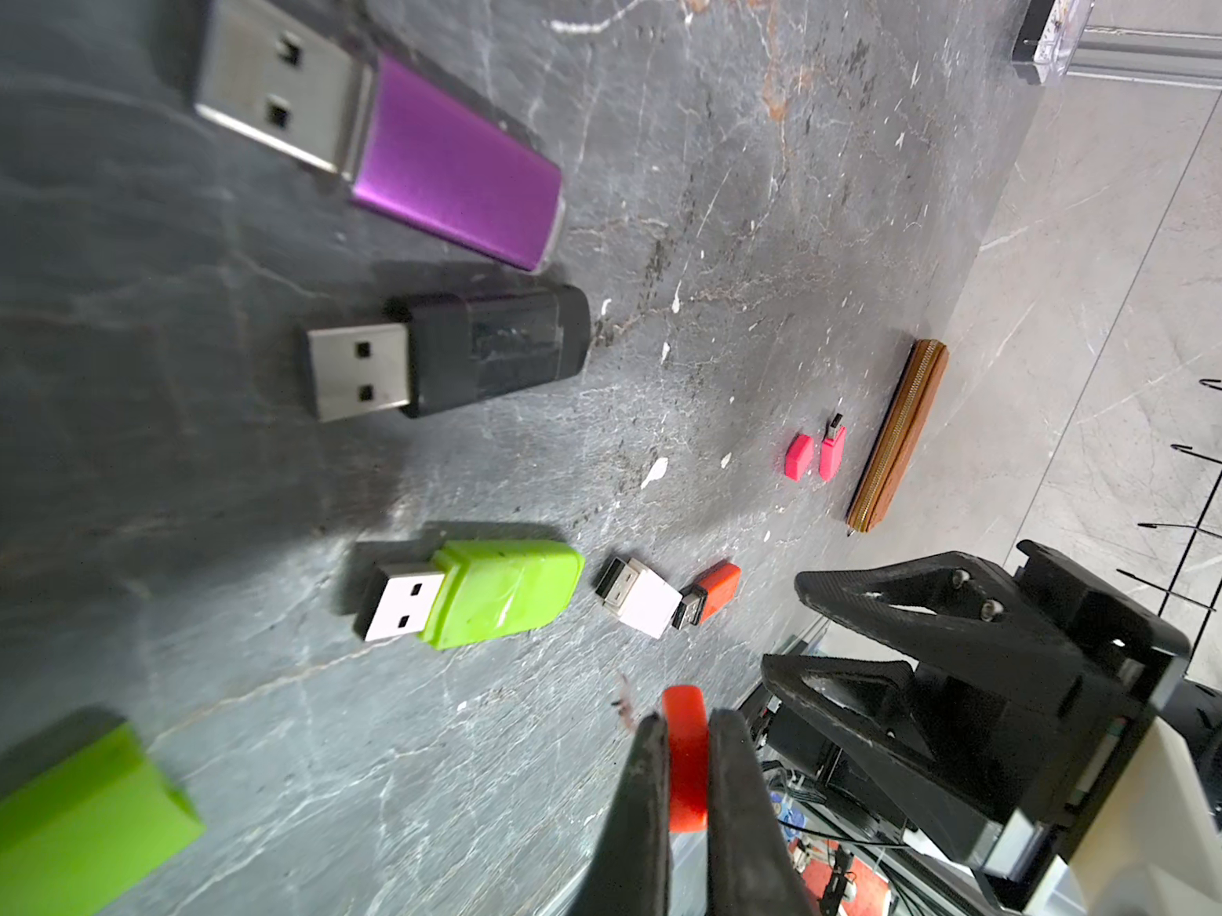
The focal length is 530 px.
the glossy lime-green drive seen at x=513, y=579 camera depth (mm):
112
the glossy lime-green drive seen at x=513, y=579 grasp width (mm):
20
